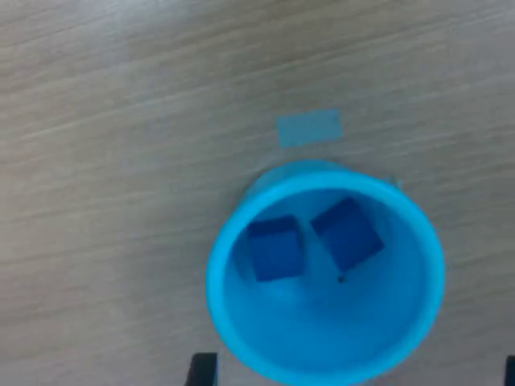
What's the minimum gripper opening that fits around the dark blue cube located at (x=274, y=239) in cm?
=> I'd put it at 2.5cm.
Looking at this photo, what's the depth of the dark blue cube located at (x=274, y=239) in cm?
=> Looks like 24.7cm.
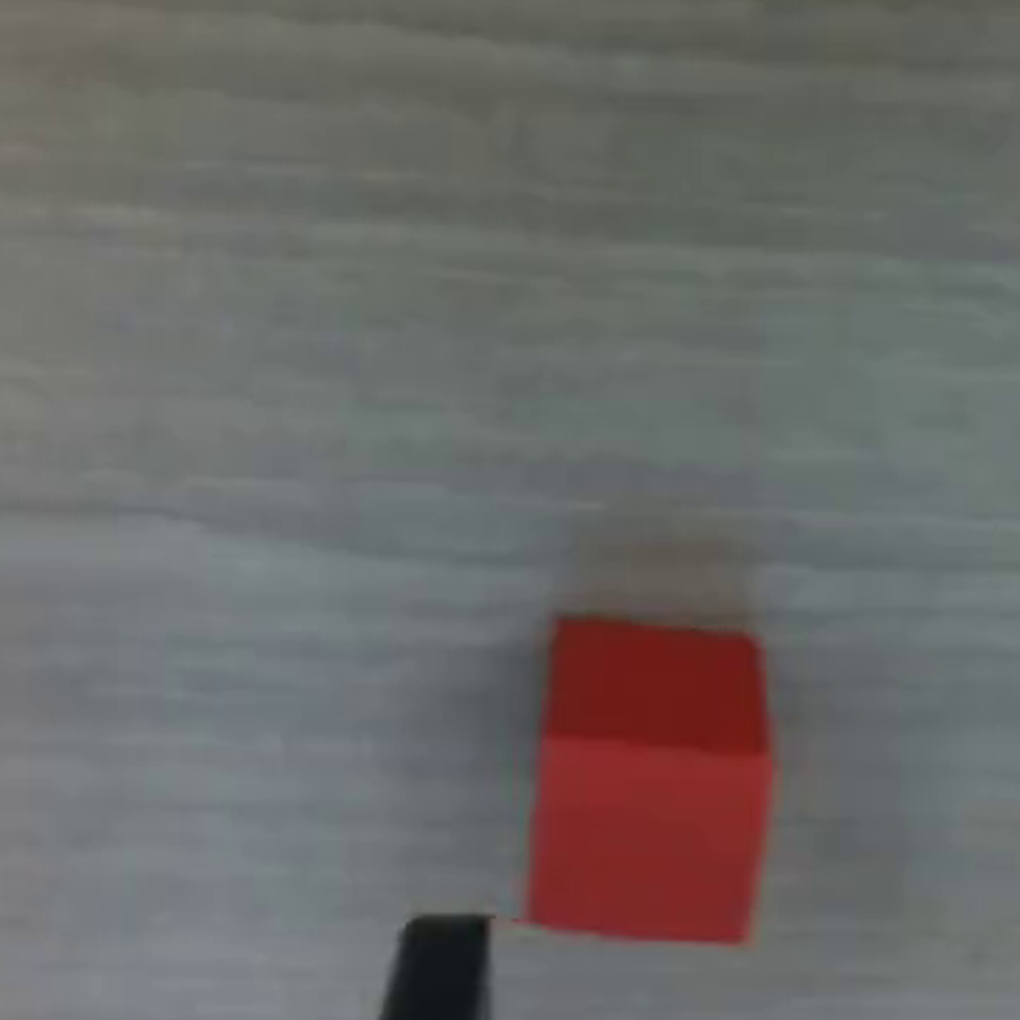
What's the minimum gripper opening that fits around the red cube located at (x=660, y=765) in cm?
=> I'd put it at 2.5cm.
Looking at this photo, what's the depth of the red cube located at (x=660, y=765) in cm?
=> Looks like 18.3cm.
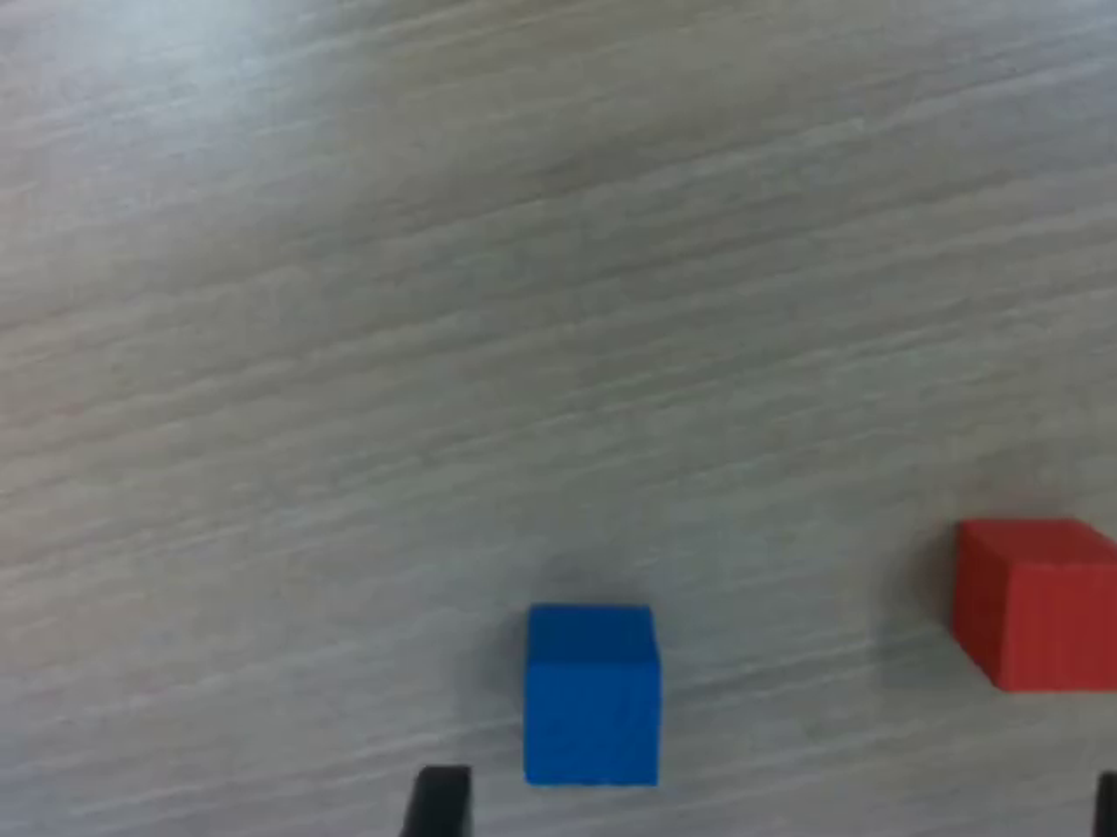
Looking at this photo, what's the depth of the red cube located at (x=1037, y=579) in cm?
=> Looks like 19.3cm.
